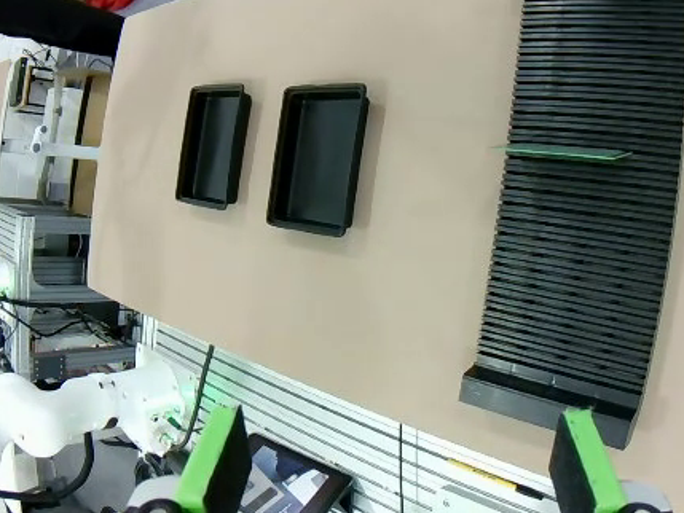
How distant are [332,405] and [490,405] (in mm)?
415

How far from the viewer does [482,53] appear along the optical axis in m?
0.609

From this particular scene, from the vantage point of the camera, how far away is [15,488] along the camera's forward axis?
1.965m

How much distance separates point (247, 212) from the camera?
2.779ft

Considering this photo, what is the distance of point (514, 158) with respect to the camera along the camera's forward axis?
0.564 metres

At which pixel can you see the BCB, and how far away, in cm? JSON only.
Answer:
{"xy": [558, 153], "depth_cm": 52.8}

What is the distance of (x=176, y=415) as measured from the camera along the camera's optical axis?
1.147 metres

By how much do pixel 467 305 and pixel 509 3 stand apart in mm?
348

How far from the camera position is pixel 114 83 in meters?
1.139

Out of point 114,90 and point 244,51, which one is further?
point 114,90

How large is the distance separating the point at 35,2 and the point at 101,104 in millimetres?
543

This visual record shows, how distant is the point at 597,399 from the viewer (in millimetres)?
499

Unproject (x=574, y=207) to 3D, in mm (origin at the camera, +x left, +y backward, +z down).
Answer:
(-226, -524, -48)

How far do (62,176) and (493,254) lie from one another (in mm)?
2511

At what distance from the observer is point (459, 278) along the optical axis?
0.629 m

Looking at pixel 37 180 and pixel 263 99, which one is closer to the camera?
pixel 263 99

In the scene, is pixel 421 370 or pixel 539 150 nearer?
pixel 539 150

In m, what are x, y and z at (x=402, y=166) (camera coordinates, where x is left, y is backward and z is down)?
(-0.072, -0.676, -0.108)
